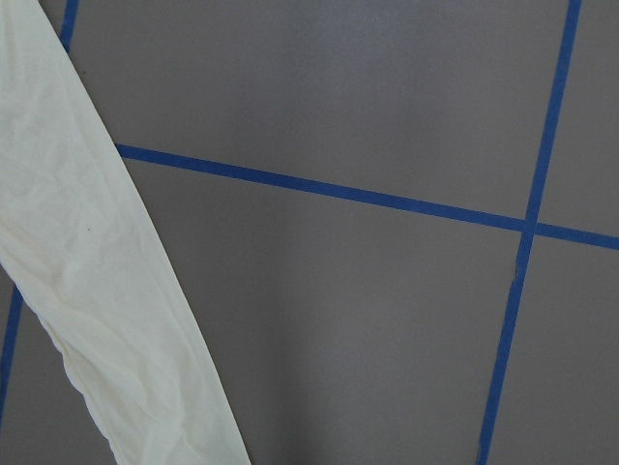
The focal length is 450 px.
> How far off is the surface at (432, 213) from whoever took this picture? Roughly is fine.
Its depth is about 36 cm.
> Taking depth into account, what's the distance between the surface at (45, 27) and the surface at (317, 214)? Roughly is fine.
Estimated: 27 cm.
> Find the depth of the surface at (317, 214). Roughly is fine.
36 cm or so.
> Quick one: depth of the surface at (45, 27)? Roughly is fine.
36 cm or so.
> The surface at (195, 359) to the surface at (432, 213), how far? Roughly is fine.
Around 23 cm.
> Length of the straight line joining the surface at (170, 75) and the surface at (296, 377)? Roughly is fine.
Approximately 27 cm.
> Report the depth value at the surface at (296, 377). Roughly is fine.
That's 37 cm.
